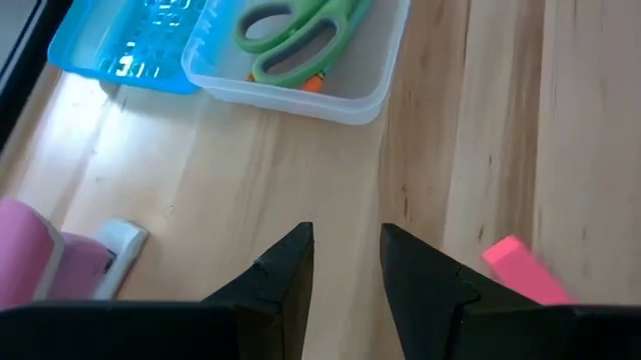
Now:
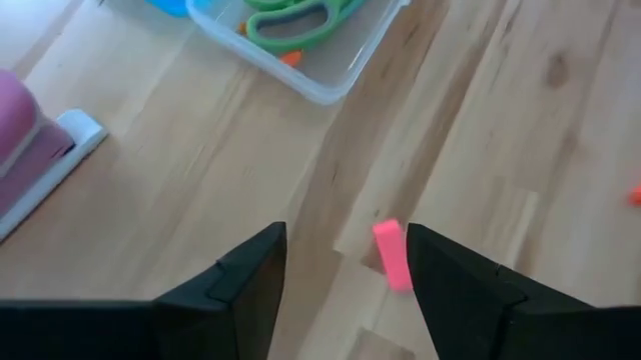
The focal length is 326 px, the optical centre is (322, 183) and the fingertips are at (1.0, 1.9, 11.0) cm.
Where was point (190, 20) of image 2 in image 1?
[201, 90]
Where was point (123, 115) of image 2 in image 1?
[159, 209]
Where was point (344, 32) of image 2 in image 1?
[362, 37]
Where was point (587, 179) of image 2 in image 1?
out of view
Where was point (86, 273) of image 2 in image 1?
out of view
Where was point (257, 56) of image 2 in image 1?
[275, 95]
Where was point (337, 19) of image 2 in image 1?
[347, 24]
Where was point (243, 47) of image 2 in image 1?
[257, 92]
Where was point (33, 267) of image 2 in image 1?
out of view
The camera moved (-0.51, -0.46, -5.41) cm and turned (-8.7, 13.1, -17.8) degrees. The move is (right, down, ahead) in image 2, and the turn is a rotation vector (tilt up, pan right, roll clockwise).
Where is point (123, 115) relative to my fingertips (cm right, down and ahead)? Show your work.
Same point in image 1: (159, 209)
Lens distortion: small
Corrected for the turn = (159, 209) rotated by (8.7, -13.1, 17.8) degrees = (58, 87)
Disparity in x = 58 - 123 = -65 px
Pixels from centre = 58 - 322 = -264 px
Depth = (focal length × move right - pixels from centre × move ahead) / disparity = (326 × (-0.51) - (-264) × (-5.41)) / (-65) = (-166.26 - 1428.24) / (-65) = -1594.5 / (-65) = 24.5 cm
Right of the camera ≈ -15.1 cm
Down from the camera ≈ -5.2 cm
From the fingertips = (right, down, depth) - fingertips = (-15.1, -5.2, 24.5) - (1.0, 1.9, 11.0) = (-16.1, -7.1, 13.5) cm
Between the fingers? no
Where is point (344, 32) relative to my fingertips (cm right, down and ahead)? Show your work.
Same point in image 1: (362, 37)
Lens distortion: small
Corrected for the turn = (362, 37) rotated by (8.7, -13.1, 17.8) degrees = (342, -14)
Disparity in y = -14 - 32 = -46 px
Pixels from centre = -14 - 183 = -197 px
Depth = (focal length × move down - pixels from centre × move ahead) / disparity = (326 × (-0.46) - (-197) × (-5.41)) / (-46) = (-149.96 - 1065.77) / (-46) = -1215.73 / (-46) = 26.4 cm
Right of the camera = (x - centre x) × depth / focal length = (344 - 322) × 26.4 / 326 = 1.8 cm
Down from the camera = (y - centre y) × depth / focal length = (32 - 183) × 26.4 / 326 = -12.2 cm
From the fingertips = (right, down, depth) - fingertips = (1.8, -12.2, 26.4) - (1.0, 1.9, 11.0) = (0.8, -14.1, 15.4) cm
Between the fingers? no
